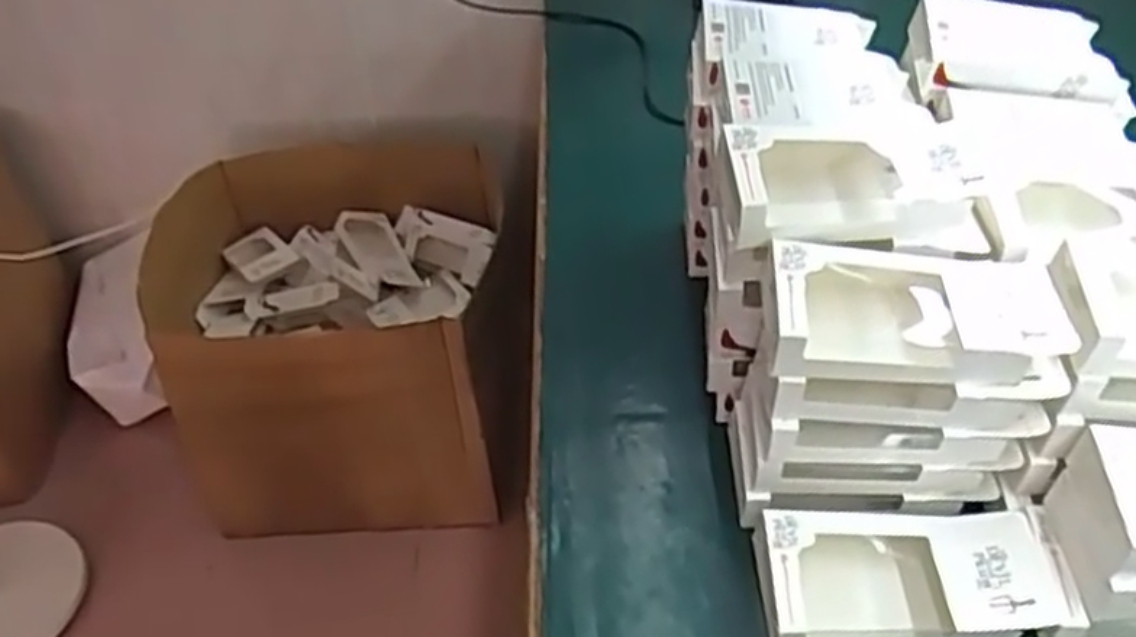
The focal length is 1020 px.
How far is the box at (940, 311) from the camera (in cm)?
70.1
